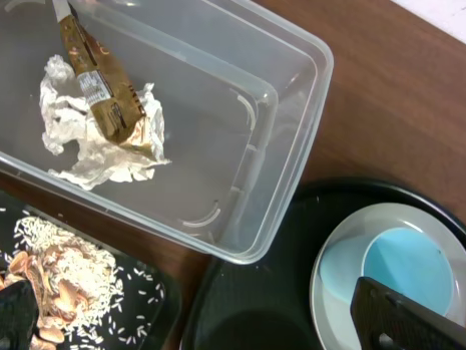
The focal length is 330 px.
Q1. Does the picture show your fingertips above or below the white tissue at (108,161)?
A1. The fingertips appear below the white tissue at (108,161) in the picture.

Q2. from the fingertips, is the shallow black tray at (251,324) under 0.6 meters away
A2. Yes.

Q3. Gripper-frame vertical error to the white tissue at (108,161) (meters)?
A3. Move the gripper 0.030 meters down.

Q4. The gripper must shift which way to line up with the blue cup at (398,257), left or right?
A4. Right, I think.

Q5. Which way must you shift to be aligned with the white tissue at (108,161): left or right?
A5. From what I can see, left.

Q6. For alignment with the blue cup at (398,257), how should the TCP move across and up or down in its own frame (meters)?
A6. Move the gripper 0.176 meters right and 0.112 meters down.

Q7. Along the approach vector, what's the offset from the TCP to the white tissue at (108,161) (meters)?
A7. 0.172 meters forward.

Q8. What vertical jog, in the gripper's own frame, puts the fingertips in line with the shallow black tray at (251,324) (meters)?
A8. You'd move 0.185 meters down.

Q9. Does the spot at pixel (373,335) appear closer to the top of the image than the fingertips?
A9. No.

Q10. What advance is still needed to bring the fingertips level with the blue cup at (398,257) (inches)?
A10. That'd be 6.1 inches.

